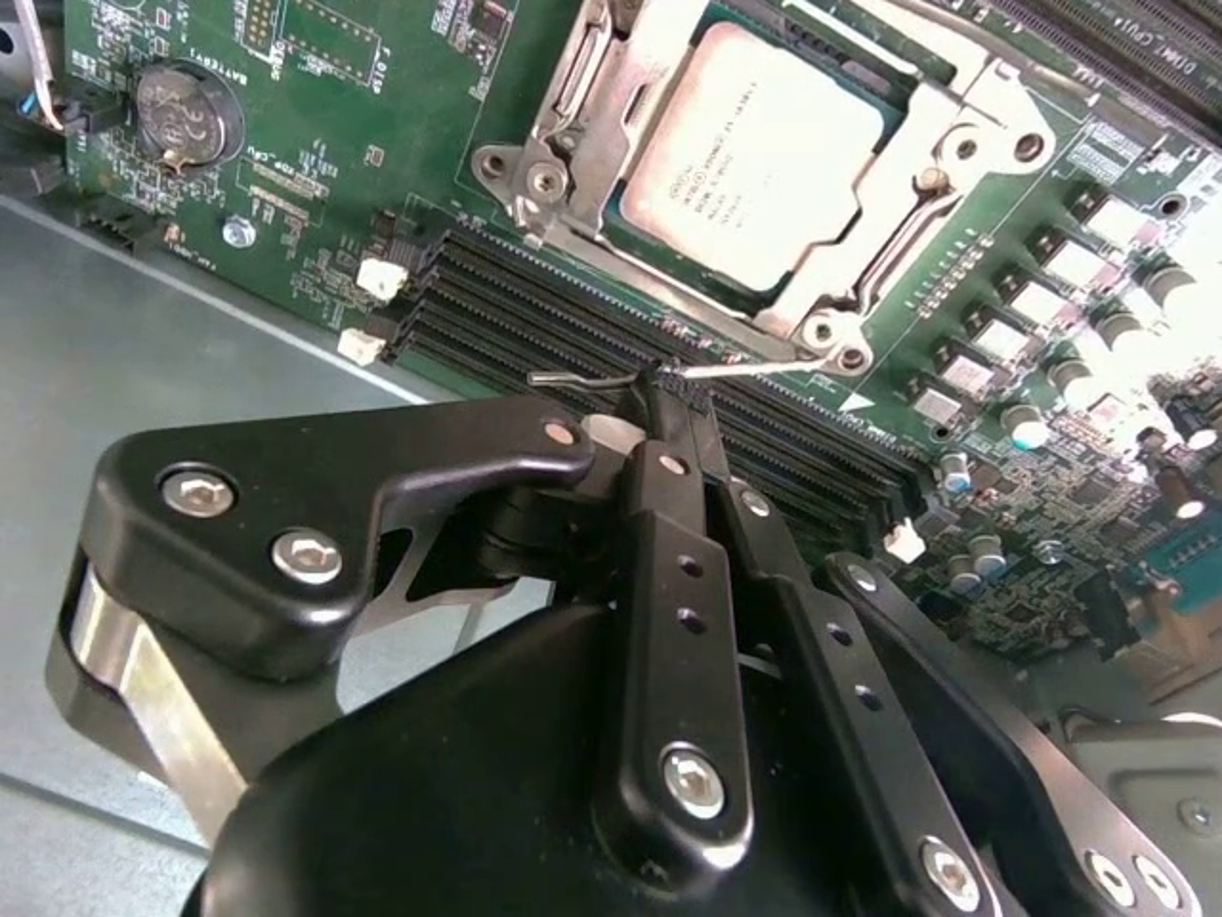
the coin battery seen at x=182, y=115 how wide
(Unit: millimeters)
approx. 24 mm

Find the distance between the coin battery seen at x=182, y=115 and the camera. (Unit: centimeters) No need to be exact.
approx. 16 cm

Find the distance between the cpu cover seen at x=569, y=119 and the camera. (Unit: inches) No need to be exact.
approx. 6 in

